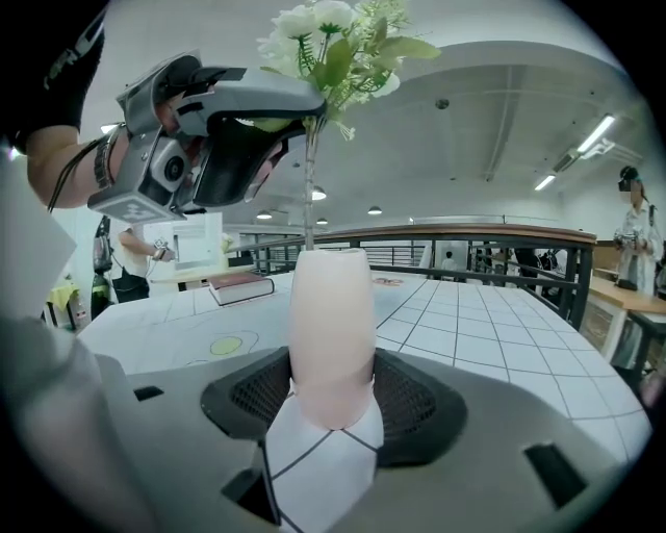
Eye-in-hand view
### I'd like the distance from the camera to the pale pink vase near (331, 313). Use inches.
3.1

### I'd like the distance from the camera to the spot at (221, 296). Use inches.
13.1

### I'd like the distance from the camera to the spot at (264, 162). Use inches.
4.3

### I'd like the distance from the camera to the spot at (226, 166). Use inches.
3.9

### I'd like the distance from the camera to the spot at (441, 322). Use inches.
9.1

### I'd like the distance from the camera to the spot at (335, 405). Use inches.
3.3

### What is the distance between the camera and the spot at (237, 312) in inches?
11.6

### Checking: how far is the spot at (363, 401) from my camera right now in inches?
3.6

